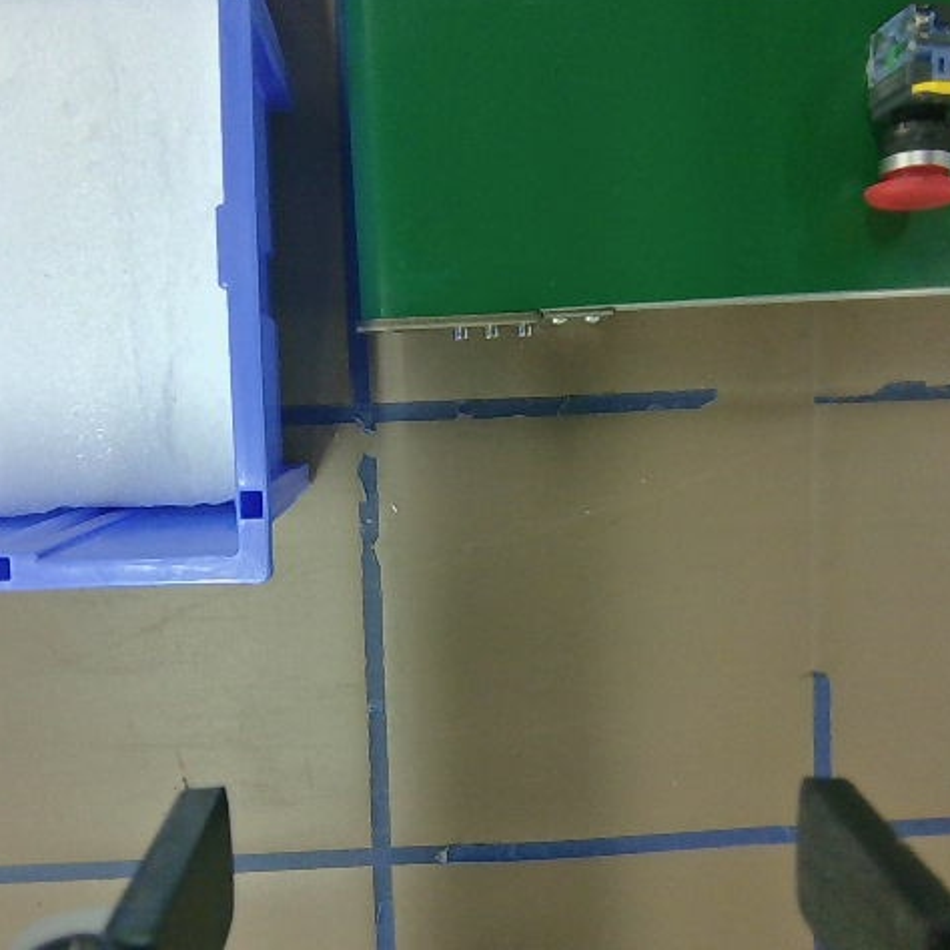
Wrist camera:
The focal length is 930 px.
How far to the side of the end effector does the red button lie in m? Answer: right 0.182
How far forward, along the gripper's axis, is the red button from the tips of the jaws in m? Number only. Answer: 0.243
Gripper-frame vertical error to the red button in m? Answer: up 0.180
